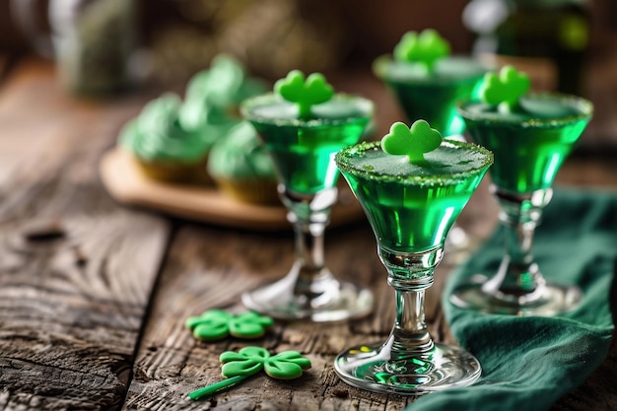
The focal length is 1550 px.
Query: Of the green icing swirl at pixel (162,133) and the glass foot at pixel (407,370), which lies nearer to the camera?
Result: The glass foot.
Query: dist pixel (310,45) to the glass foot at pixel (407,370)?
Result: ~739 millimetres.
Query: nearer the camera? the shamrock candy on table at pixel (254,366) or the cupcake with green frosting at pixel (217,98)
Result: The shamrock candy on table.
